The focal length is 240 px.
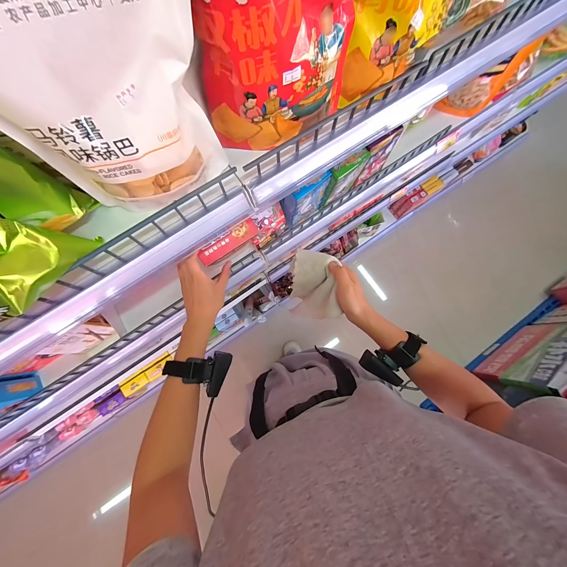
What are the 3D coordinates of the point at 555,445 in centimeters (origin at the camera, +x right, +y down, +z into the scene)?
(22.9, 13.6, 20.2)

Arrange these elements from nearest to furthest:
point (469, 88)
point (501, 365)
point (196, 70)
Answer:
point (196, 70), point (469, 88), point (501, 365)

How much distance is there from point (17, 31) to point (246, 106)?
0.171 meters

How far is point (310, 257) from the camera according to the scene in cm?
41.0

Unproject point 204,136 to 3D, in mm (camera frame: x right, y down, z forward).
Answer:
(-87, -164, 268)

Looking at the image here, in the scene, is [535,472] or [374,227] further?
[374,227]

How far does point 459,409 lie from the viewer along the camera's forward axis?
34.4 cm

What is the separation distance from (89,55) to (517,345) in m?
1.766

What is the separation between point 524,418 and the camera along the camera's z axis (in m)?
0.236

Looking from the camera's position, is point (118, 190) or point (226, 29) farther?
point (118, 190)

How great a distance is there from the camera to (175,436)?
0.330 metres

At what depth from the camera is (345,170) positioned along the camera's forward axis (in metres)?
0.479

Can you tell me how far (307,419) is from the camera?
1.053ft

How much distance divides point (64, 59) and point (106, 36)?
1.32 inches

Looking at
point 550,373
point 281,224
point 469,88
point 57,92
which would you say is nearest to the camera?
point 57,92

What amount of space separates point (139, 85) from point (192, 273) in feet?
0.761

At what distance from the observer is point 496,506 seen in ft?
0.513

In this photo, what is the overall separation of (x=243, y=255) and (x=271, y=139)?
28.4cm

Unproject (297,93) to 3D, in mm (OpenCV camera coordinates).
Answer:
(15, -210, 266)

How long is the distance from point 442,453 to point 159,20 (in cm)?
38.3

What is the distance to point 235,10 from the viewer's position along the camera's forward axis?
186 millimetres

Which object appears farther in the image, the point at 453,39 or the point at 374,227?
the point at 374,227

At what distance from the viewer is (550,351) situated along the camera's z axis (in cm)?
103.7
